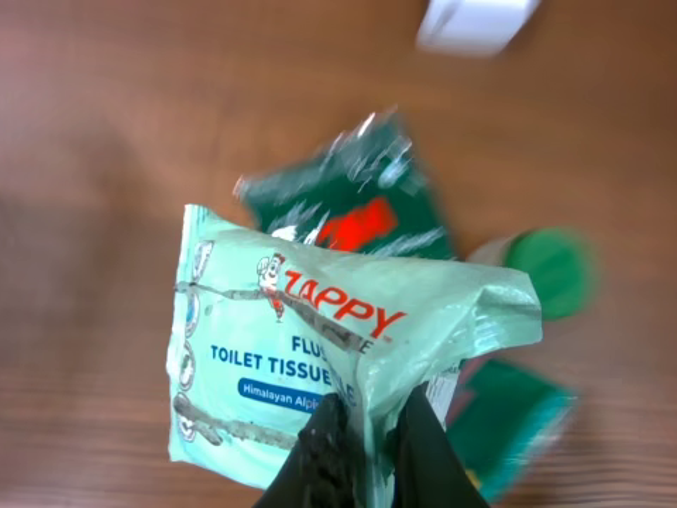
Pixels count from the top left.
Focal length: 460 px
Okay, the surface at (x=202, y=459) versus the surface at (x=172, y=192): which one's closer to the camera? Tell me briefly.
That would be the surface at (x=202, y=459).

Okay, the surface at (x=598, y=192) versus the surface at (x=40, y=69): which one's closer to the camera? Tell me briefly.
That would be the surface at (x=40, y=69).

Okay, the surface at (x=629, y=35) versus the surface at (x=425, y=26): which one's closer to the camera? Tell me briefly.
That would be the surface at (x=425, y=26).

